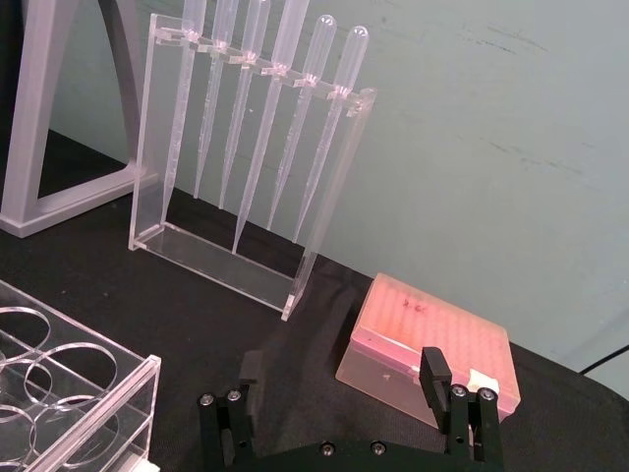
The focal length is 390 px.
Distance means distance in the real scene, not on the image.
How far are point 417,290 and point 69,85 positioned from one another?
0.897 meters

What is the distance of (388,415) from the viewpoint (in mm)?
282

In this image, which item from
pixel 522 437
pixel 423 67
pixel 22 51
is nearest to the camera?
pixel 22 51

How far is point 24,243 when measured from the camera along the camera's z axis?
1.039 feet

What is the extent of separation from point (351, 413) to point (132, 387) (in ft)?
0.588

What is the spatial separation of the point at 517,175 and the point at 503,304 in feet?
0.841

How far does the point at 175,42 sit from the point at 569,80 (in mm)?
549

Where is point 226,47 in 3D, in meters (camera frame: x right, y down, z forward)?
(-0.062, -0.134, 0.273)

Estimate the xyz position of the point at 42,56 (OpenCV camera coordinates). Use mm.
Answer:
(-193, -128, 273)

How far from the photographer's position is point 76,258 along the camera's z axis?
1.056ft

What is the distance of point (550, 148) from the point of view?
1.951 ft

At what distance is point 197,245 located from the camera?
1.224 ft

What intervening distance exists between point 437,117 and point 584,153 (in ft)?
0.739

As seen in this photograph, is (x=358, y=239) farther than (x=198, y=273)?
Yes

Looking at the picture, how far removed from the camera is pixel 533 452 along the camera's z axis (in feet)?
0.969

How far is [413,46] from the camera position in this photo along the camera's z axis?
1.935 ft

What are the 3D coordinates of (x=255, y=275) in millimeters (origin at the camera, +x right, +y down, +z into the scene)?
(-55, 37, 365)

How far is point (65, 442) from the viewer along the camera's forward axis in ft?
0.375

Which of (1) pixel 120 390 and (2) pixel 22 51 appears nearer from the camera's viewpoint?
(1) pixel 120 390

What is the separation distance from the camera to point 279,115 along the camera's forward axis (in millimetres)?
706

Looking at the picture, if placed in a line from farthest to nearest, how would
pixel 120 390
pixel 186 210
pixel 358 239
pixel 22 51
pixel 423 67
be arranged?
pixel 358 239
pixel 423 67
pixel 186 210
pixel 22 51
pixel 120 390

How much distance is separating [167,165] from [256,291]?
13.2 cm
